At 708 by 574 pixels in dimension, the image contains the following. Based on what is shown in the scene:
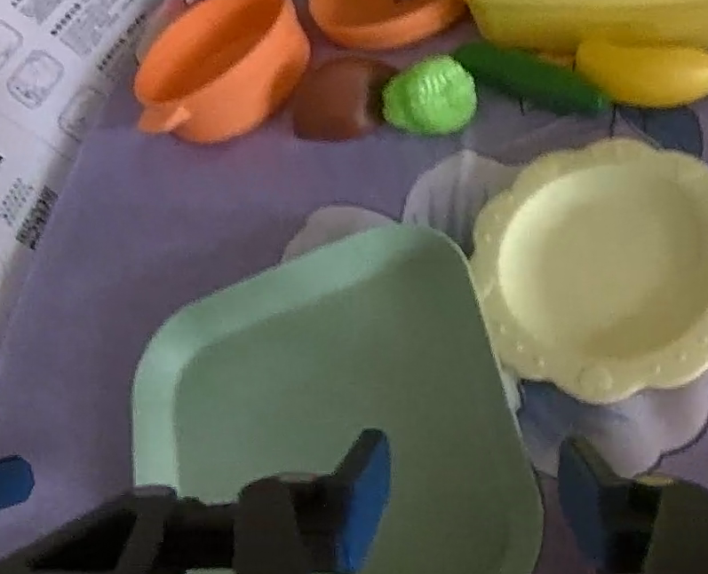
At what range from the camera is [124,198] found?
344mm

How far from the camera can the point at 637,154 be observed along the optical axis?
219 mm

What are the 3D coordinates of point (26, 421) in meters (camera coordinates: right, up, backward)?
(-0.169, -0.066, -0.301)

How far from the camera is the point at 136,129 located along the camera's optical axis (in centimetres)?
37.0

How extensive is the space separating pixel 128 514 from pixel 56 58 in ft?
1.48

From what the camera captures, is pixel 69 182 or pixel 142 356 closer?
pixel 142 356

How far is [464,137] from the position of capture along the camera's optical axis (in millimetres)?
266

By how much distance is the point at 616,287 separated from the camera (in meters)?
0.20

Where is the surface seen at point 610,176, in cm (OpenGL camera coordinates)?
(9.1, 4.0, -22.2)

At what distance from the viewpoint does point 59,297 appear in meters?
0.33

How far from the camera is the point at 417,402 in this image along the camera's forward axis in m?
0.21

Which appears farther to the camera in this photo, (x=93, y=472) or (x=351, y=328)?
(x=93, y=472)

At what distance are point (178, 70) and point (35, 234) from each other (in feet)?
0.51

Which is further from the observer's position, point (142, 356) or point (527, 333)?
point (142, 356)

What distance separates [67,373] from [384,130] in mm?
191

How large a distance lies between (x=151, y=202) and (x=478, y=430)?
0.22 meters

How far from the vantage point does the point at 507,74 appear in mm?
259
